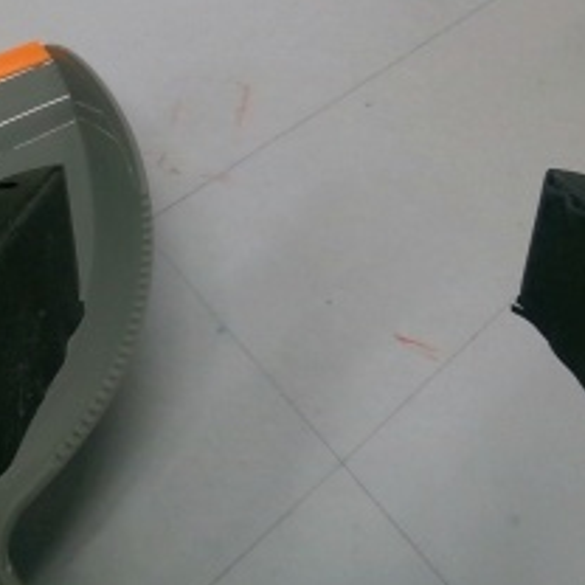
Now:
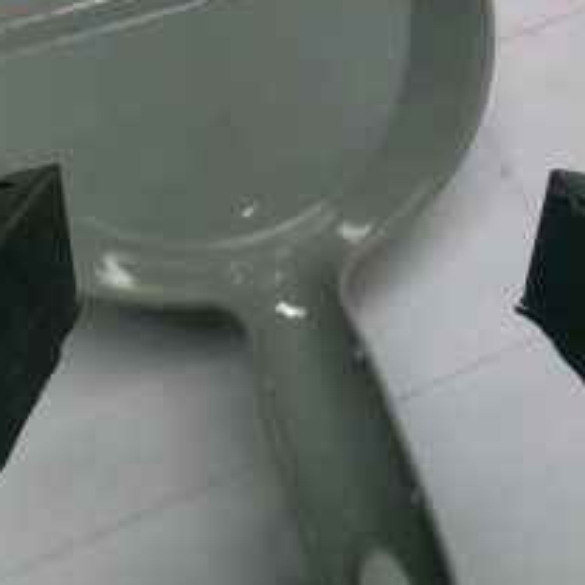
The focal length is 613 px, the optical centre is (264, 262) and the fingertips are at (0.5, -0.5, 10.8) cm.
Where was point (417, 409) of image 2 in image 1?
out of view
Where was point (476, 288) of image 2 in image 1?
[214, 473]
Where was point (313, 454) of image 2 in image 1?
out of view
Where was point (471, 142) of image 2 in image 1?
[143, 315]
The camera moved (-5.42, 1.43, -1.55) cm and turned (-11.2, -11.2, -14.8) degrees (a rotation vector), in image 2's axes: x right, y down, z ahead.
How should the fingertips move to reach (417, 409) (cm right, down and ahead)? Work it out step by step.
Match in image 1: out of view, so can't triangulate
Estimated depth ≈ 17.3 cm
Right of the camera = (x − centre x) × depth ÷ focal length = (417 − 264) × 17.3 ÷ 613 = 4.3 cm
Down from the camera = (y − centre y) × depth ÷ focal length = (409 − 262) × 17.3 ÷ 613 = 4.1 cm
From the fingertips = (right, down, depth) − fingertips = (4.3, 4.1, 17.3) − (0.5, -0.5, 10.8) = (3.8, 4.6, 6.5) cm
Would closing now pinch that exact spot? no
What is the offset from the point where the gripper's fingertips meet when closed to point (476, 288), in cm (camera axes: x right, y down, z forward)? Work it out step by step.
Match in image 1: (214, 473)
Lens distortion: small
Without the rotation = (214, 473) rotated by (11.2, 11.2, 14.8) degrees = (298, 343)
Shift in x = 298 − 476 = -178 px
Pixels from centre = 298 − 264 = 34 px
Depth = (focal length × move right − pixels from centre × move ahead) ÷ shift = (613 × (-5.42) − 34 × (-1.55)) ÷ (-178) = (-3322.46 − (-52.7)) ÷ (-178) = -3269.76 ÷ (-178) = 18.4 cm
Right of the camera = (x − centre x) × depth ÷ focal length = (476 − 264) × 18.4 ÷ 613 = 6.4 cm
Down from the camera = (y − centre y) × depth ÷ focal length = (288 − 262) × 18.4 ÷ 613 = 0.8 cm
From the fingertips = (right, down, depth) − fingertips = (6.4, 0.8, 18.4) − (0.5, -0.5, 10.8) = (5.9, 1.3, 7.6) cm
Would closing now pinch that exact spot? no
